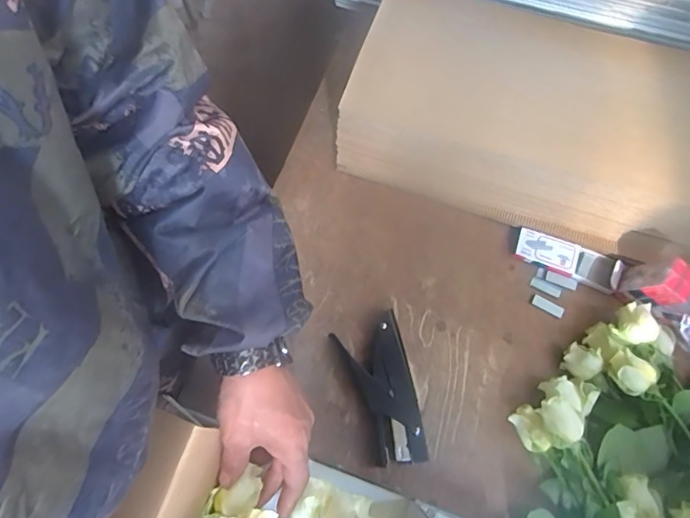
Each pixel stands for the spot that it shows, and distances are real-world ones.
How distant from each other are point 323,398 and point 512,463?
0.667 ft

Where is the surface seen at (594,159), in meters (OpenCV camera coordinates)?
(0.264, -0.106, 0.502)

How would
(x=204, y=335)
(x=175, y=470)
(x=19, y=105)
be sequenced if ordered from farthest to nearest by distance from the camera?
(x=204, y=335) → (x=175, y=470) → (x=19, y=105)

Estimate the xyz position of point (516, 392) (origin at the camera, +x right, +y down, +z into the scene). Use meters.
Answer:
(0.182, 0.142, 0.503)

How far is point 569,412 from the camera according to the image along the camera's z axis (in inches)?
17.82

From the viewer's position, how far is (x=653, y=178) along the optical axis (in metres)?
0.492

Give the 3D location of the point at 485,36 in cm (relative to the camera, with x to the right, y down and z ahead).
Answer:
(16.7, -26.5, 56.3)

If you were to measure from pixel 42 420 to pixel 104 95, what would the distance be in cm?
18.4

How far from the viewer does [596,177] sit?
0.500m

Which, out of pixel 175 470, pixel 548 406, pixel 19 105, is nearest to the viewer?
pixel 19 105

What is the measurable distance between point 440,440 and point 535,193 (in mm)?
290

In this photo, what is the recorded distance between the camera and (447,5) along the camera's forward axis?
58.4 cm

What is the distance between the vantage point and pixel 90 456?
0.245 metres

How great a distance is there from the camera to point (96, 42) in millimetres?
258

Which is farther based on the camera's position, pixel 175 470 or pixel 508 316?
pixel 508 316

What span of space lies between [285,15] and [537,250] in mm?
1531

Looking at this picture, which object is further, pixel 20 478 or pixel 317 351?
pixel 317 351

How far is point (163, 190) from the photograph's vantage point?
0.330m

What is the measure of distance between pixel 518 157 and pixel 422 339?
221 mm

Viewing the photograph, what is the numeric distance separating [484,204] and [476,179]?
35 mm

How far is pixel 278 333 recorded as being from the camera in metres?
0.352

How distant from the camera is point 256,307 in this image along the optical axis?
355 millimetres

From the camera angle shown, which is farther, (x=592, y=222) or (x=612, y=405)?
(x=592, y=222)
